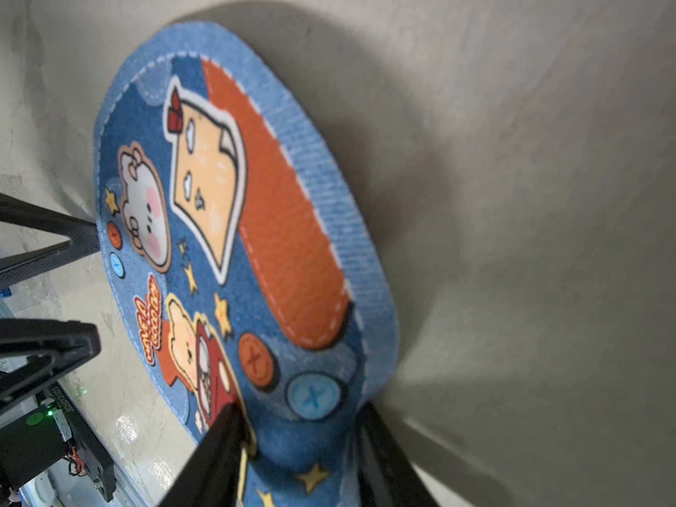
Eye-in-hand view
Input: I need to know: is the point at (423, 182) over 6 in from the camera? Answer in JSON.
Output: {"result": false}
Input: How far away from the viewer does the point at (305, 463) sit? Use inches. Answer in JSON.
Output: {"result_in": 3.8}
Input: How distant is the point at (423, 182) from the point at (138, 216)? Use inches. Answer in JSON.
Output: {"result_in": 4.6}
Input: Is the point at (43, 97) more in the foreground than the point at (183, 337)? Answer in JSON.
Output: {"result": false}
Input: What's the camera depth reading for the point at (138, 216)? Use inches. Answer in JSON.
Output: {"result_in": 4.8}
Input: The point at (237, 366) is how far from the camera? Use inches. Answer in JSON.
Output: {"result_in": 4.1}
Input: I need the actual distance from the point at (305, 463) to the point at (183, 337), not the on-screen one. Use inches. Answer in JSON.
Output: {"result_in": 2.8}
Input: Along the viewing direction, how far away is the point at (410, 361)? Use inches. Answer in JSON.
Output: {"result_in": 3.5}
